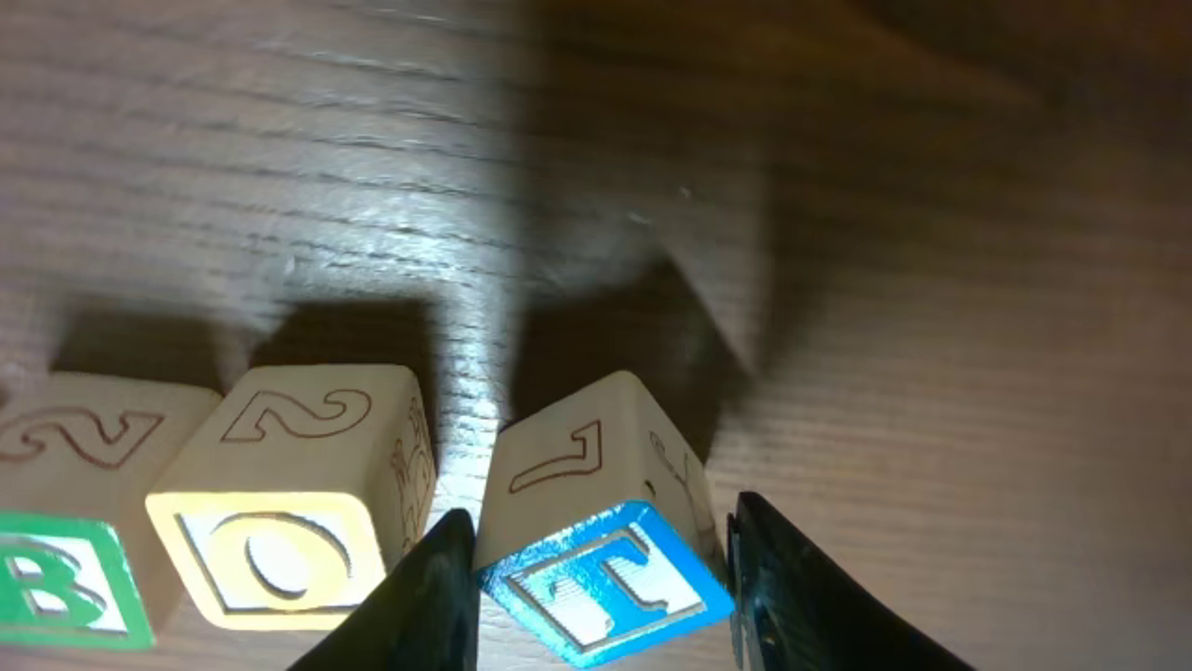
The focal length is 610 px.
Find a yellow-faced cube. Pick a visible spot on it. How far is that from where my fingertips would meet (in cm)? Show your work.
Where the fingertips would meet: at (589, 555), depth ≈ 9.5 cm
Yellow-faced cube: at (287, 502), depth ≈ 8.1 cm
Ahead = object depth − fingertip depth = 8.1 − 9.5 = -1.4 cm
Right of the fingertips ≈ -4.1 cm
Down from the fingertips ≈ -1.2 cm
Distance = √(ahead² + right² + down²) = √((-1.4)² + (-4.1)² + (-1.2)²) = 4.5 cm
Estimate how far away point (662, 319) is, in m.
0.101
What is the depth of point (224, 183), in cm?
8.9
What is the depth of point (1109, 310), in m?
0.101
